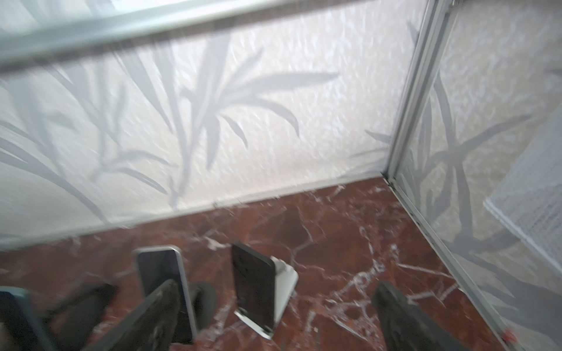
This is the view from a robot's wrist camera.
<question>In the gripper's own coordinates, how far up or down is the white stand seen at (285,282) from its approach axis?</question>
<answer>down: 23.3 centimeters</answer>
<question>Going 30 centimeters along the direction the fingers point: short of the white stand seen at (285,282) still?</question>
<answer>no</answer>
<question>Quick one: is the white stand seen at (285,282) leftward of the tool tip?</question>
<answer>no</answer>
